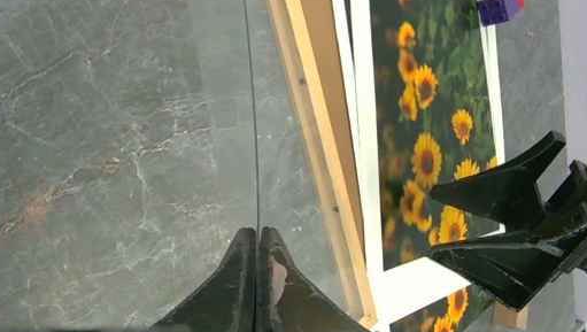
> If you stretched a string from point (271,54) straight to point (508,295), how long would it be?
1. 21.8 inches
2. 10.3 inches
2. 10.3 inches
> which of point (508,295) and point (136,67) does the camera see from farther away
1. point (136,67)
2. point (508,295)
2. point (508,295)
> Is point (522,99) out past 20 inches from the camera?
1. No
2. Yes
2. Yes
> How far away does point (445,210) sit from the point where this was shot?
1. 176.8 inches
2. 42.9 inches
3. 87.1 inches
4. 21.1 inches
4. 21.1 inches
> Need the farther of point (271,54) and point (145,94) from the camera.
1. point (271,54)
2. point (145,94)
1. point (271,54)
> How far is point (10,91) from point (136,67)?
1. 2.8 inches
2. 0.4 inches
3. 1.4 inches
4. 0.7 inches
1. 2.8 inches
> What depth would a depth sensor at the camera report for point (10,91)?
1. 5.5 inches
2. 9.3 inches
2. 9.3 inches
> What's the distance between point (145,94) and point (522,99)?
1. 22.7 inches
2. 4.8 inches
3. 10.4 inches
1. 22.7 inches
